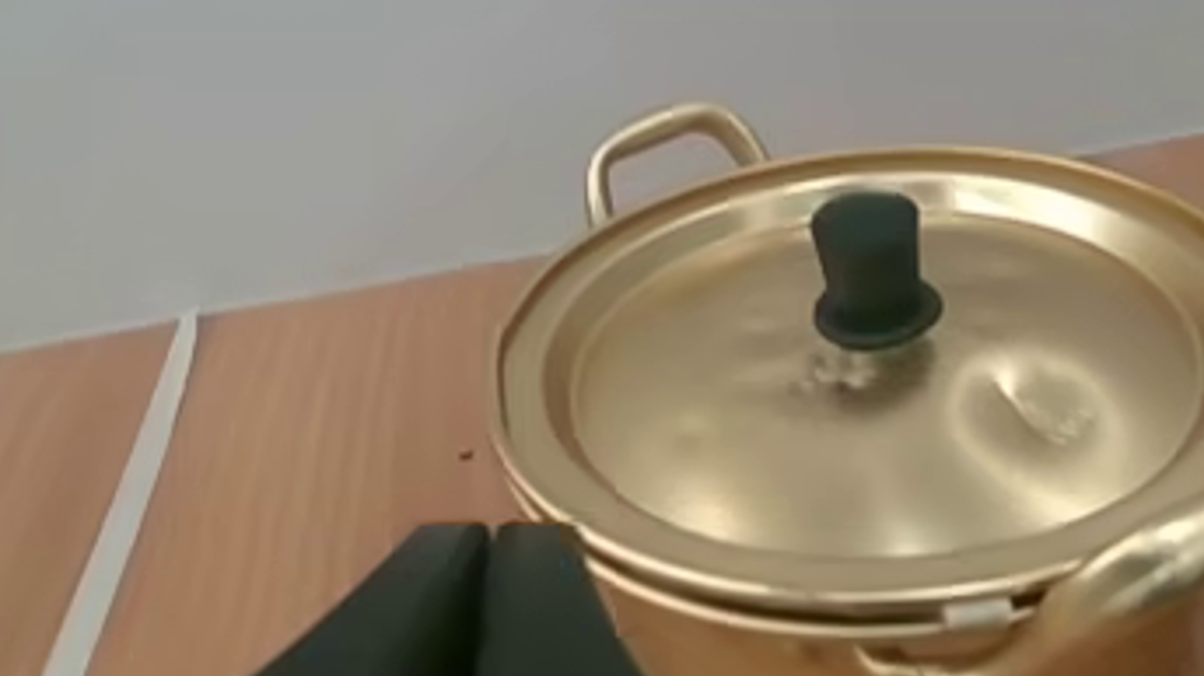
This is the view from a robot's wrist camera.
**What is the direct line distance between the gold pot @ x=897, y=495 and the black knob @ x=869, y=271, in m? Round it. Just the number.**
0.05

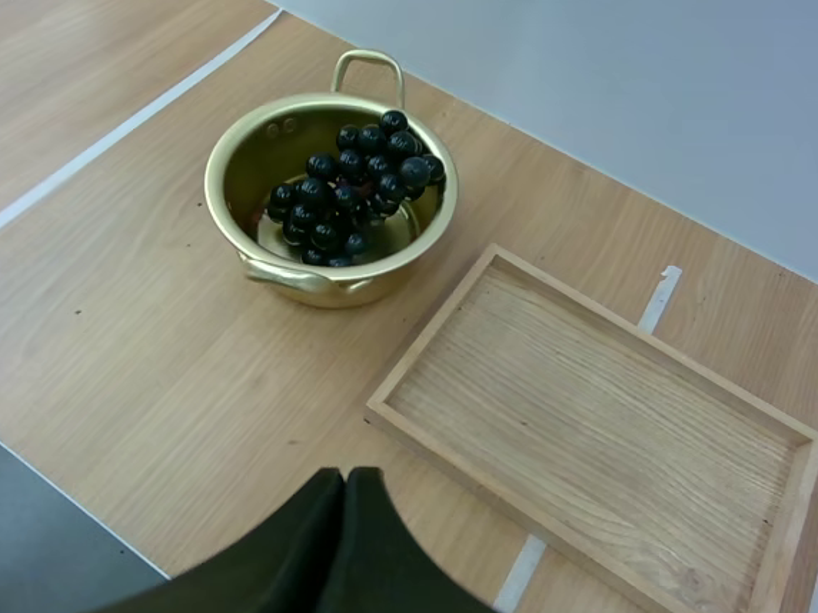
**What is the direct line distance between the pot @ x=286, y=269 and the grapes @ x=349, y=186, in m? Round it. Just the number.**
0.11

